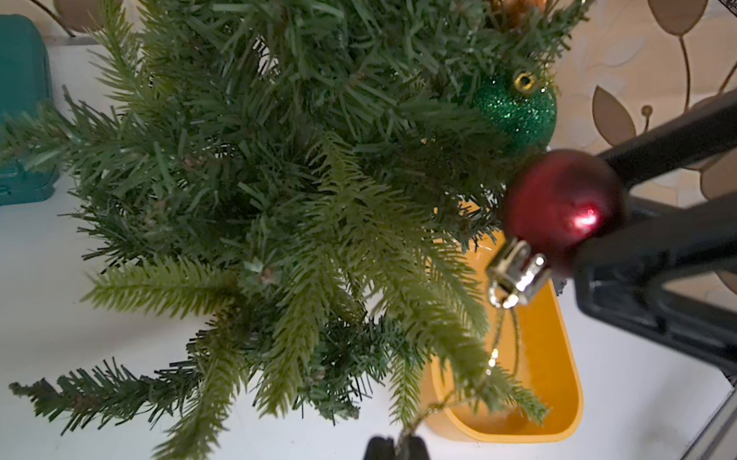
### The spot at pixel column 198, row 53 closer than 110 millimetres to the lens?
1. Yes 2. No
2

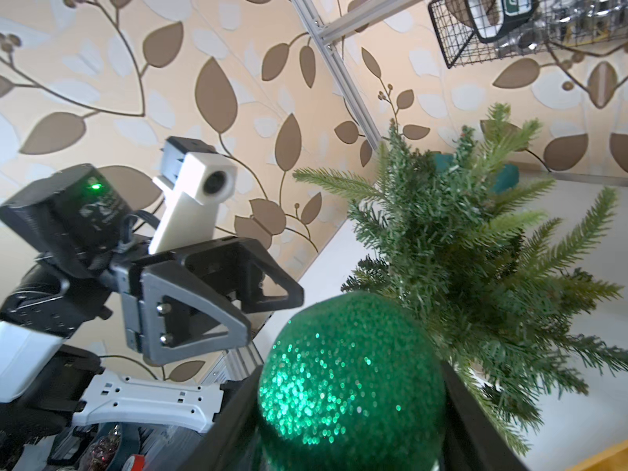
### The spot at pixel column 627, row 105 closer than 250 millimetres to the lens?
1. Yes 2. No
2

